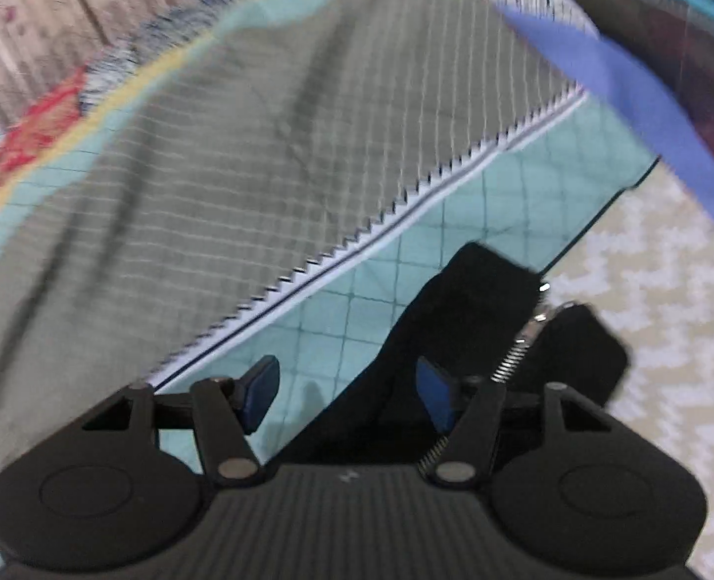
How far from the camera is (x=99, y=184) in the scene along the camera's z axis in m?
0.208

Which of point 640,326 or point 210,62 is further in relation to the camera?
point 210,62

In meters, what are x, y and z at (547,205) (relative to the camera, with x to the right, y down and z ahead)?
(0.108, -0.047, 0.190)

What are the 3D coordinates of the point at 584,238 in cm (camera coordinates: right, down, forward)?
(12.7, -2.8, 18.1)

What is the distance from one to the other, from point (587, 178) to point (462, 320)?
0.122 meters

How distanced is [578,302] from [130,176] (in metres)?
0.280

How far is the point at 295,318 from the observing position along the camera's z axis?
0.641ft

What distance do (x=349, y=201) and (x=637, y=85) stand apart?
0.821ft

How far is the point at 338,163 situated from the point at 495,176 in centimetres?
9.2

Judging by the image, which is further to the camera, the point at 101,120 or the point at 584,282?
the point at 101,120

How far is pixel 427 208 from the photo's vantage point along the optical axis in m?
0.201

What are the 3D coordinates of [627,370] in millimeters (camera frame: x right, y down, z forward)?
(135, 41, 148)

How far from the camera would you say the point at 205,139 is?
0.693ft

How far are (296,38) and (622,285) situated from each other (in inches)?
10.45

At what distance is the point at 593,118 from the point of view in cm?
20.0

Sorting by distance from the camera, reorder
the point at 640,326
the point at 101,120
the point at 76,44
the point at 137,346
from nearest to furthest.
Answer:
1. the point at 640,326
2. the point at 137,346
3. the point at 101,120
4. the point at 76,44

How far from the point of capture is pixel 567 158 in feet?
0.642

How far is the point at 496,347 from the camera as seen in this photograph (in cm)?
16.8

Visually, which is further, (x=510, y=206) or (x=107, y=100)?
(x=107, y=100)

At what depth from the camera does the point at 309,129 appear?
208 millimetres

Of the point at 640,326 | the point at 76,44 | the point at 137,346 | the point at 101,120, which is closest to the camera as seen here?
the point at 640,326

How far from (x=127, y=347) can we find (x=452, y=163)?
0.723 feet

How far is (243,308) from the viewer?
0.643 feet
